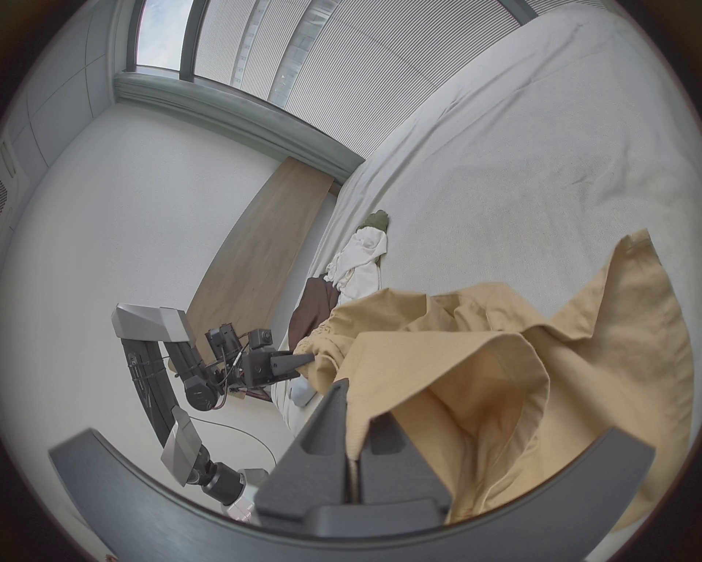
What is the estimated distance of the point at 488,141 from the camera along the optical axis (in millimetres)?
249

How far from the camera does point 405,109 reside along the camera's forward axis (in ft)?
2.752

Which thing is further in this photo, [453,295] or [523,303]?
[453,295]

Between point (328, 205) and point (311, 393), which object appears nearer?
point (311, 393)

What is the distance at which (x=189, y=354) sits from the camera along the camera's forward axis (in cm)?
25.6

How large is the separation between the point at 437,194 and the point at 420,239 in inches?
4.12

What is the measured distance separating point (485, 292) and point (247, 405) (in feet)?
3.436

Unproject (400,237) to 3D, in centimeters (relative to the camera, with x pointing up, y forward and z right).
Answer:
(9.5, 39.7, 10.9)

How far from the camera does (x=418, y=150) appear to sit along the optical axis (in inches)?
18.96

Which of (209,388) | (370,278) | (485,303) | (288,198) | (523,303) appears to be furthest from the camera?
(288,198)

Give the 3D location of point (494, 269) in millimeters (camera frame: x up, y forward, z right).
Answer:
(15, 191, 171)

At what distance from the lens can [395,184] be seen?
526 mm

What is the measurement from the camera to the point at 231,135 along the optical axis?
1.036 meters

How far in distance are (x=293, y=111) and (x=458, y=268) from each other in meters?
1.458

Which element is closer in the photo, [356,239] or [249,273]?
[356,239]

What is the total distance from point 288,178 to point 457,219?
3.960ft

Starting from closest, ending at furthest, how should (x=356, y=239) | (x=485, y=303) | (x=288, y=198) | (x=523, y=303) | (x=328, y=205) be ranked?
(x=523, y=303) < (x=485, y=303) < (x=356, y=239) < (x=288, y=198) < (x=328, y=205)

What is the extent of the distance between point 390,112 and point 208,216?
4.016ft

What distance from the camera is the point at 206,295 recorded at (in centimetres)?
76.5

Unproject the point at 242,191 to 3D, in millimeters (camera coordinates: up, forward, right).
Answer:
(567, 1035, -678)

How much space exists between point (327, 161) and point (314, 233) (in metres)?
0.531

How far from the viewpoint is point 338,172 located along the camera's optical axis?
4.066 ft

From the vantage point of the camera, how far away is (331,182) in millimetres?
1292
